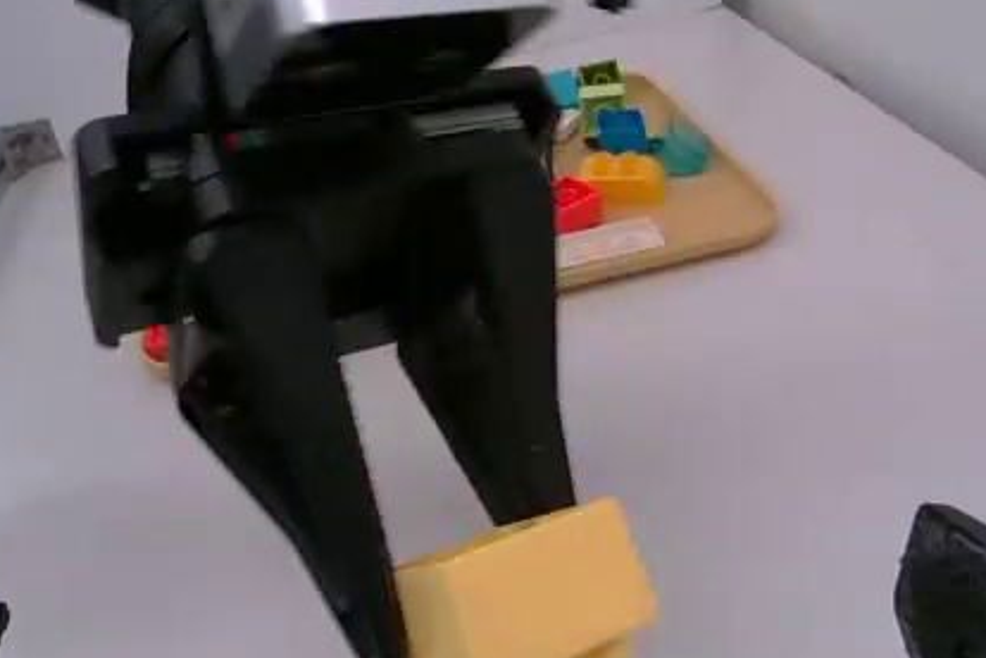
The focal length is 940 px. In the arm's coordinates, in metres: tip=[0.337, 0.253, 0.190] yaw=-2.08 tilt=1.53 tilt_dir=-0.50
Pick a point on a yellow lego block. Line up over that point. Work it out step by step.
Yellow lego block: at (529, 597)
Spot straight below the gripper: below the picture
Gap right in the picture ~ 0.007 m
Gap up in the picture ~ 0.029 m
Picture right, in the arm's axes = (cos(yaw), sin(yaw)) = (cos(-2.08), sin(-2.08)) = (-0.487, -0.873)
Picture up, in the arm's axes = (-sin(yaw), cos(yaw)) = (0.873, -0.487)
Move = gap right * picture right + gap up * picture up = 0.007 * (-0.487, -0.873) + 0.029 * (0.873, -0.487) = (0.022, -0.020) m
New position = tip + move = (0.337, 0.253) + (0.022, -0.020) = (0.359, 0.233) m
Length of the move = sqrt(0.022**2 + (-0.020)**2) = 0.030 m
Lined up already (within 0.02 m)? 0.030 >= 0.02, so no
